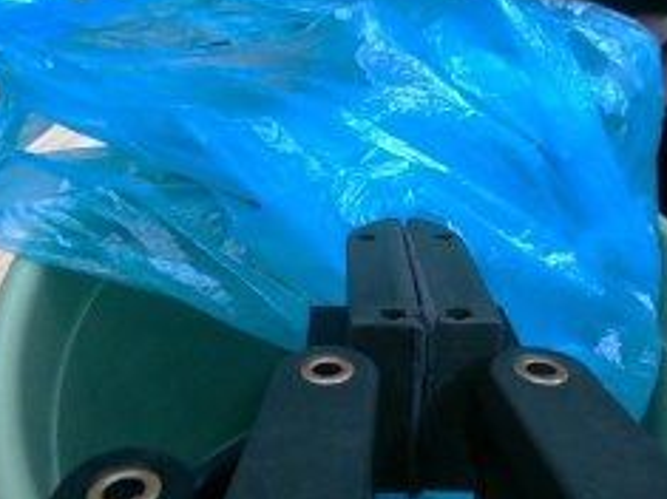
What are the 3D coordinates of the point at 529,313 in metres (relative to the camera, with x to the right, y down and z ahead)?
(0.047, 0.015, 0.146)

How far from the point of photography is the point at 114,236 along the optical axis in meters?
0.157

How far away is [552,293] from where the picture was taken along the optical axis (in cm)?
14.7

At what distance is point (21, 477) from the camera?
0.121 meters

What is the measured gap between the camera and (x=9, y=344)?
0.462ft

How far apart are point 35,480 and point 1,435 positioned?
1.2 centimetres

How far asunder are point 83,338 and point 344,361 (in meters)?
0.121

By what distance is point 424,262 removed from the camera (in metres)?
0.099

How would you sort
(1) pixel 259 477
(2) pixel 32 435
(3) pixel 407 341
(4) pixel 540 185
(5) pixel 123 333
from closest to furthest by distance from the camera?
(1) pixel 259 477, (3) pixel 407 341, (2) pixel 32 435, (4) pixel 540 185, (5) pixel 123 333

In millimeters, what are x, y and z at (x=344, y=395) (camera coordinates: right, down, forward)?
(1, 16, 69)

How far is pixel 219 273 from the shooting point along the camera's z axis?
154 millimetres

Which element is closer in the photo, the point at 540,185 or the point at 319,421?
the point at 319,421

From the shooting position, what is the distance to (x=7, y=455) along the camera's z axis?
4.82 inches

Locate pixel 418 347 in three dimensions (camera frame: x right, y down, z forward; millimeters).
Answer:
(11, 13, 81)

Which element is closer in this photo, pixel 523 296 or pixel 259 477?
pixel 259 477

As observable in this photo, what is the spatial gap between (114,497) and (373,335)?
36mm

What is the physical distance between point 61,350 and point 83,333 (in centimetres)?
1.1

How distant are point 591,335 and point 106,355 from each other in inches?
5.25

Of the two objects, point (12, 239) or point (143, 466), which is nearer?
point (143, 466)

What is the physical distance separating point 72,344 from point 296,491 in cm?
13.1

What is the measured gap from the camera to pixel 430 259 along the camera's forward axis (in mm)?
101

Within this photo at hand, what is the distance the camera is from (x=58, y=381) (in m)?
0.157

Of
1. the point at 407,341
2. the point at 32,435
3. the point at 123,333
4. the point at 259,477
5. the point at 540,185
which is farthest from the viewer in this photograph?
the point at 123,333
